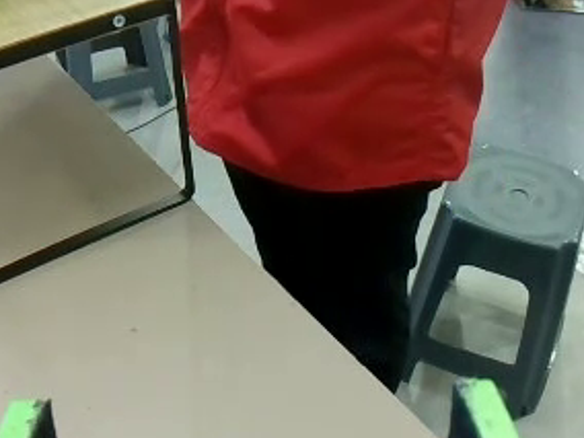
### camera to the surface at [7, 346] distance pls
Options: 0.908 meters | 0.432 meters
0.432 meters

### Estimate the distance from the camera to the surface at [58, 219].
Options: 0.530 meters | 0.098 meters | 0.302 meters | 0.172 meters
0.530 meters

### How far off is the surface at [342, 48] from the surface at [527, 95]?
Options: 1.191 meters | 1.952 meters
1.952 meters

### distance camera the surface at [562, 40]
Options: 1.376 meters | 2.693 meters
2.693 meters

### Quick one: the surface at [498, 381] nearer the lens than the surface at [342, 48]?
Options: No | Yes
No

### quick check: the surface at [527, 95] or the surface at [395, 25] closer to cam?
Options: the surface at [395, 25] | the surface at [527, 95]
the surface at [395, 25]

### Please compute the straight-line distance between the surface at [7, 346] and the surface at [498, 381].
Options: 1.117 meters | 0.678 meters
1.117 meters

